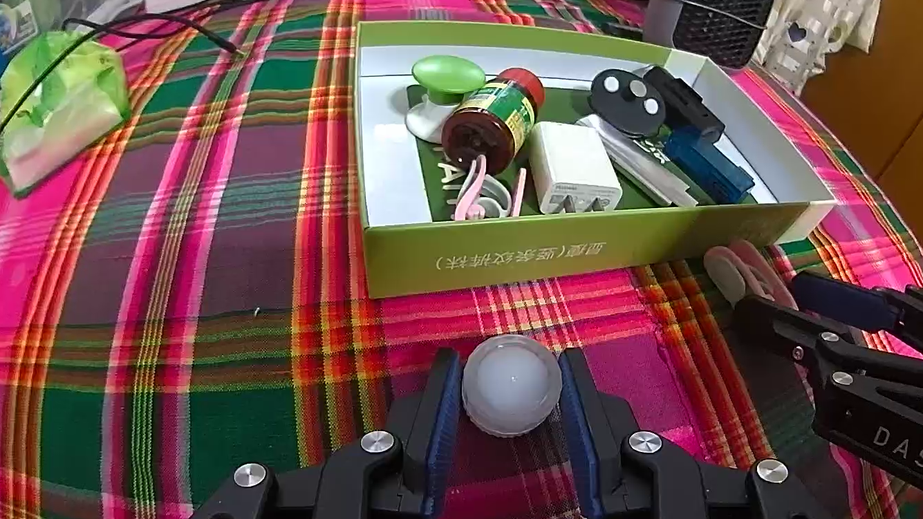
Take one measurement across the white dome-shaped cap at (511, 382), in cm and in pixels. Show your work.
Real size ≈ 2.9 cm
Endpoints: (511, 334), (511, 437)
Size in pixels = 437 - 334 = 103 px
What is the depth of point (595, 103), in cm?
21.6
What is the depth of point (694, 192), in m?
0.208
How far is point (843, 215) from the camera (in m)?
0.245
